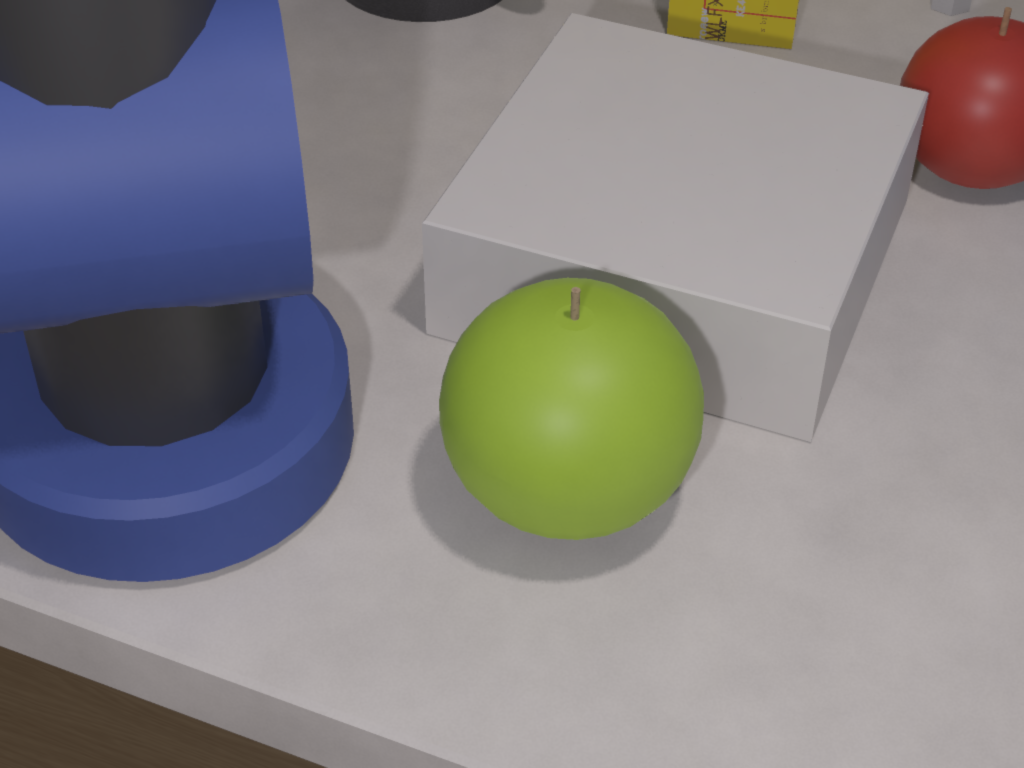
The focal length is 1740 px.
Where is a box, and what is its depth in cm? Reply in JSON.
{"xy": [688, 204], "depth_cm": 56.2}
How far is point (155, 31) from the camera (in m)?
0.425
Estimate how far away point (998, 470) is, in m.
0.546
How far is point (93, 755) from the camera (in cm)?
148.4
